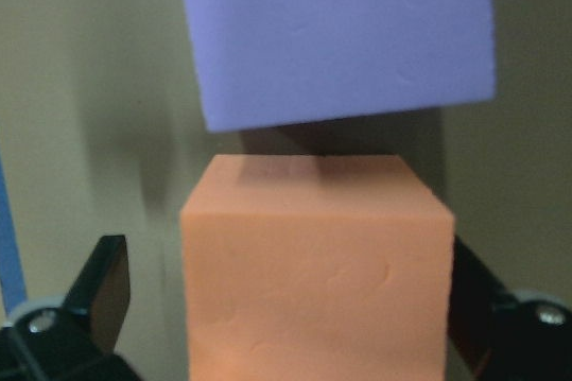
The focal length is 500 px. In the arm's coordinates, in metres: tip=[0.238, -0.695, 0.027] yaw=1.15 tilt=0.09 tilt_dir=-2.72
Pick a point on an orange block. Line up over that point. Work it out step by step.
Orange block: at (318, 258)
Where the gripper would land: (276, 244)
Gap right in the image ≈ 0.011 m
Gap up in the image ≈ 0.015 m (as if seen from straight overhead; perspective puts the point's pixel below the landing spot)
Image right, in the arm's axes = (cos(yaw), sin(yaw)) = (cos(1.15), sin(1.15)) = (0.408, 0.913)
Image up, in the arm's axes = (-sin(yaw), cos(yaw)) = (-0.913, 0.408)
Move = gap right * image right + gap up * image up = 0.011 * (0.408, 0.913) + 0.015 * (-0.913, 0.408) = (-0.009, 0.016) m
Target = tip + move = (0.238, -0.695) + (-0.009, 0.016) = (0.229, -0.679) m
Length of the move = sqrt((-0.009)^2 + 0.016^2) = 0.018 m
Lined up before moving (within 0.02 m)? 0.018 < 0.02, so yes
